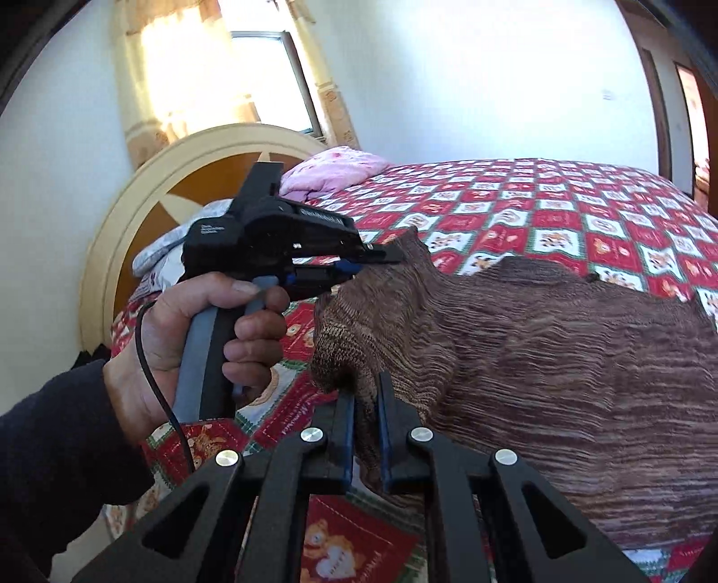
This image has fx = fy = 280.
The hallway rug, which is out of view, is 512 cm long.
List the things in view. A bed with a patterned red, white and green cover, a brown striped cloth, a curved headboard, a pink pillow or bedding, a curtained window, a hand holding a gripper device, and black gripper jaws.
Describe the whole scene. A bedroom is seen through a wide-angle camera, with black gripper jaws in the foreground and a hand holding another gripper device on the left. That device is pinching a brown striped knitted-looking cloth over a bed with a red, white and green patterned cover. Behind the bed are pale walls, a bright curtained window and a doorway on the right.
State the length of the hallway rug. The hallway rug is 512 cm long.
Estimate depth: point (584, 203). The camera is 0.408 m from point (584, 203).
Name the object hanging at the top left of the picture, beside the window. A yellowish curtain.
